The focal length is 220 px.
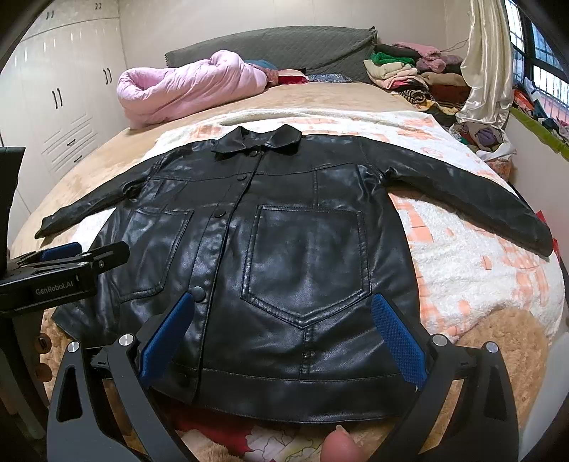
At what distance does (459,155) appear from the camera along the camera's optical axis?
16.19 inches

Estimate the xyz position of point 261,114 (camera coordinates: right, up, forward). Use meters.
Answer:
(-0.069, 0.387, 0.634)

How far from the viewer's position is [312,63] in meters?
1.544

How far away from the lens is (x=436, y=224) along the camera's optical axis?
0.252 m

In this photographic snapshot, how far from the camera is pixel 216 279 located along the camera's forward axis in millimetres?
223

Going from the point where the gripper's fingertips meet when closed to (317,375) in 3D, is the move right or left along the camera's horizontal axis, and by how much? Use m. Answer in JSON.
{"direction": "right", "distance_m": 0.028}

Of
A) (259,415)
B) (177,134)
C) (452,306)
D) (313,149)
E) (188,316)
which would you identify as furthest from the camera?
(177,134)

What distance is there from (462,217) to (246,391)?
0.363 m

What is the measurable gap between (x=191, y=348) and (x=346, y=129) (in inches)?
23.45

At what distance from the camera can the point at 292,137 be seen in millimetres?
442

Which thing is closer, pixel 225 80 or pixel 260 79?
pixel 225 80

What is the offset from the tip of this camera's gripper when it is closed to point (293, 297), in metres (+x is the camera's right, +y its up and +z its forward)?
(0.009, -0.025, 0.075)

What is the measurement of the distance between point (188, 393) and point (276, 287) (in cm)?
14.0

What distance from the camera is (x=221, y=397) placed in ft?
0.482

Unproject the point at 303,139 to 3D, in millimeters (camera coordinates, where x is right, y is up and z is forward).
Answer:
(44, 206, 449)

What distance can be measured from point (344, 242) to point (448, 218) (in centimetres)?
18.0

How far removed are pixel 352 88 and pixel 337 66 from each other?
1.960ft

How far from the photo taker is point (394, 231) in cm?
22.9

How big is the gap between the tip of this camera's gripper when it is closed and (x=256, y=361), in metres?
0.088

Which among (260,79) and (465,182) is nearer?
(465,182)

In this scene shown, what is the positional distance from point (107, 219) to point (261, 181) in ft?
1.010

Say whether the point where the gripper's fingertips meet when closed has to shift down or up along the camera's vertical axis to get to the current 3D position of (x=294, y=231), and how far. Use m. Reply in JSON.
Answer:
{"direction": "up", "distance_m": 0.040}

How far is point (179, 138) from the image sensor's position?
597 mm

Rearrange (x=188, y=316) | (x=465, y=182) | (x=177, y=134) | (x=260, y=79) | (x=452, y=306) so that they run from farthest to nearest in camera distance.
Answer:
(x=260, y=79) > (x=177, y=134) > (x=465, y=182) > (x=452, y=306) > (x=188, y=316)

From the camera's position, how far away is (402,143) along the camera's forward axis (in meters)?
0.458

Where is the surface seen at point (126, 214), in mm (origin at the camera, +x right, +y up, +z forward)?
(-266, 33, 303)
